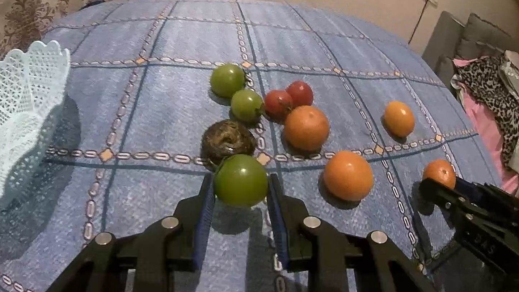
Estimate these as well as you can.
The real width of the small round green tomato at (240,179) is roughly 0.028 m.
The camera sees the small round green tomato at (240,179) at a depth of 0.110 m.
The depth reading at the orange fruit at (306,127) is 0.170 m.
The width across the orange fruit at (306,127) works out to 0.037 m.
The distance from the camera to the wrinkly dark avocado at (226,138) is 0.159 m.
